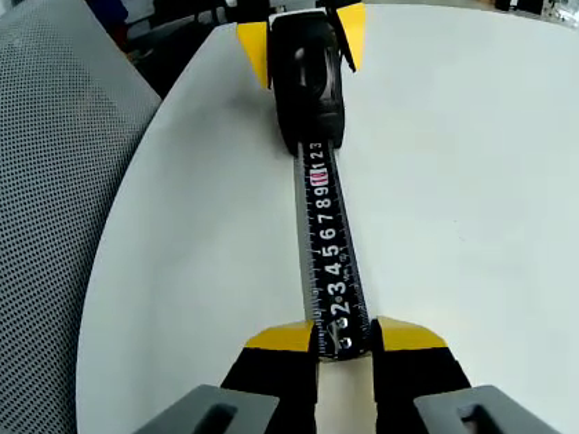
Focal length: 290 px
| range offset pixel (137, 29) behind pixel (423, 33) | 23.7 inches. |
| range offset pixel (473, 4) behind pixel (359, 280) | 88.5 inches. |
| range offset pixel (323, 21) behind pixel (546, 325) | 2.2 inches. |
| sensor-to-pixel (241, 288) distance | 5.9 inches. |
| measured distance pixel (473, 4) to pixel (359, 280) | 161.8 inches. |
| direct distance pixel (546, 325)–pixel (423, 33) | 15.4 inches. |
